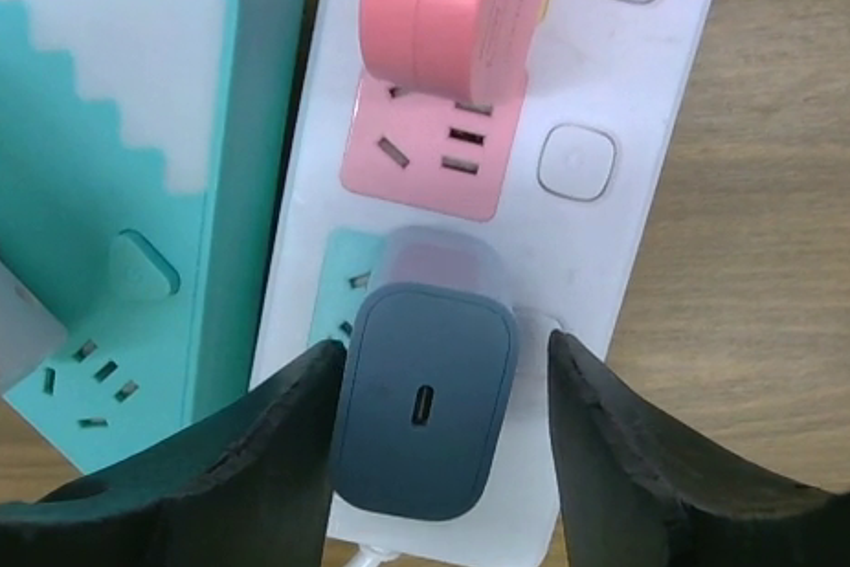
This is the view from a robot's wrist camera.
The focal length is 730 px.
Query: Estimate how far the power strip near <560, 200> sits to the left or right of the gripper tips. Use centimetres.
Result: 2.4 centimeters right.
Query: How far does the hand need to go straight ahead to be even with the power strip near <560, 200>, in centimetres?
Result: 2.6 centimeters.
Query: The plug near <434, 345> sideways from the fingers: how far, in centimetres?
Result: 0.1 centimeters left.
